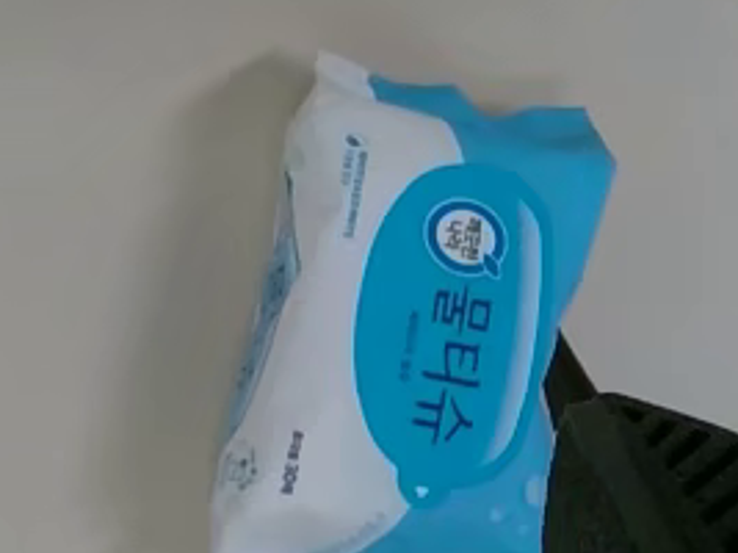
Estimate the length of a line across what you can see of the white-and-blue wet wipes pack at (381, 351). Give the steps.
Real span ~ 6.9 cm
Endpoints: (256, 325), (540, 386)
Apparent span = sqrt((540 - 256)**2 + (386 - 325)**2) = 290 px
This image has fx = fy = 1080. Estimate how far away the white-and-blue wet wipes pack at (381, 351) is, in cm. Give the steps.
Depth = focal length * real span / apparent span = 1080 * 6.9 / 290 = 25.7 cm
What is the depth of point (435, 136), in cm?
26.4
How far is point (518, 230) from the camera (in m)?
0.258
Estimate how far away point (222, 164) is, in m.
0.302
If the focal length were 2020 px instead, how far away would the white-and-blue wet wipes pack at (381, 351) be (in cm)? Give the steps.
Depth = focal length * real span / apparent span = 2020 * 6.9 / 290 = 48.1 cm
